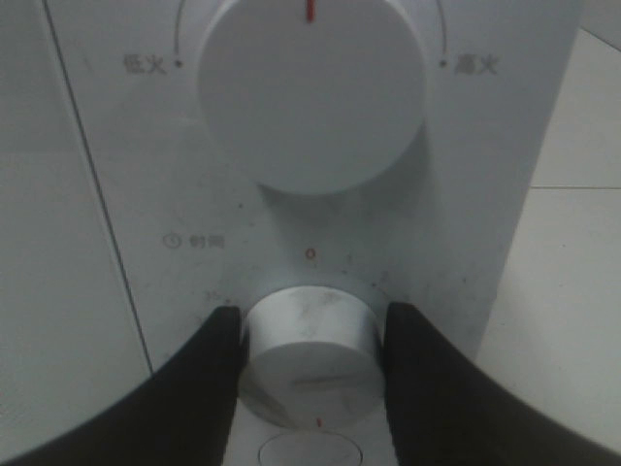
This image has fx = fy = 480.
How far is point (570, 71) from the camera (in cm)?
64.5
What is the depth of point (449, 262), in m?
0.12
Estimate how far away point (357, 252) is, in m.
0.12
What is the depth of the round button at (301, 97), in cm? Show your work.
Actual span ≈ 3.6 cm
Opposite edges: (198, 97), (423, 97)
Span in pixels = 423 - 198 = 225 px
Depth = focal length · actual span / span in pixels = 480 · 3.6 / 225 = 7.7 cm
